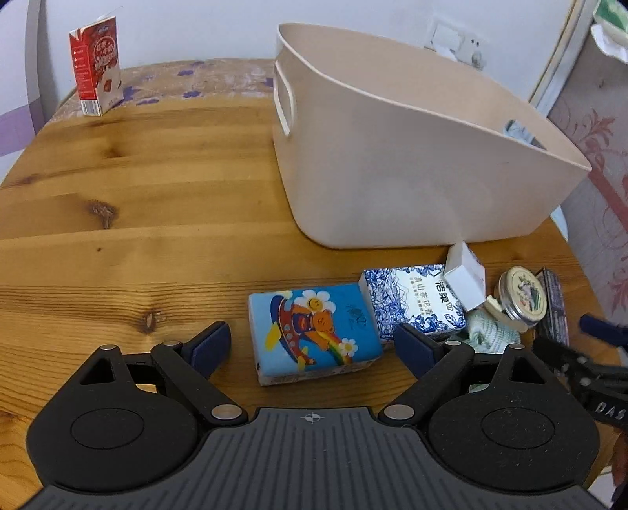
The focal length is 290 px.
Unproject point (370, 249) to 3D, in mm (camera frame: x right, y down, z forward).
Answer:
(42, -6, 214)

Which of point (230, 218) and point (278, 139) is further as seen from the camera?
point (278, 139)

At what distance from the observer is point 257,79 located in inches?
14.94

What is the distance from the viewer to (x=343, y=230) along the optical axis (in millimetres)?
182

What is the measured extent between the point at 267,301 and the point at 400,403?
97mm

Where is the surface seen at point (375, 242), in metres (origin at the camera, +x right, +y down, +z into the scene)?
(0.042, -0.010, 0.198)

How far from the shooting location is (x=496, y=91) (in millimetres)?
282

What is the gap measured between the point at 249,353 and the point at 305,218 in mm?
91

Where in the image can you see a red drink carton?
(96, 65)

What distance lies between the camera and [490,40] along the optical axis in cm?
43.9

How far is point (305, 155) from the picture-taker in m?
0.15

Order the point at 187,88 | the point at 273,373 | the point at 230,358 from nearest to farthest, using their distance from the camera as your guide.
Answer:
the point at 273,373 → the point at 230,358 → the point at 187,88

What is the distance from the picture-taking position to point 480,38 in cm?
43.7

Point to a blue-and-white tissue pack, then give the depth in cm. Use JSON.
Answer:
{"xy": [412, 306], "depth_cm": 16.6}

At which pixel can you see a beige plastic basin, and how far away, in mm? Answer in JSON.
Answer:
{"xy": [412, 157], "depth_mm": 130}

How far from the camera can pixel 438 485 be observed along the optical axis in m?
0.04

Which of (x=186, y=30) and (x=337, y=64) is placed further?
(x=186, y=30)

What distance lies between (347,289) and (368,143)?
7.9cm

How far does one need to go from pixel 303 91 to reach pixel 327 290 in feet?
0.35

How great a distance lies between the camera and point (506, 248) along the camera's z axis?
25.3 cm

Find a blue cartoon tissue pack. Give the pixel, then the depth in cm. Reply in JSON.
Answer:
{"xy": [314, 334], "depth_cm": 14.2}
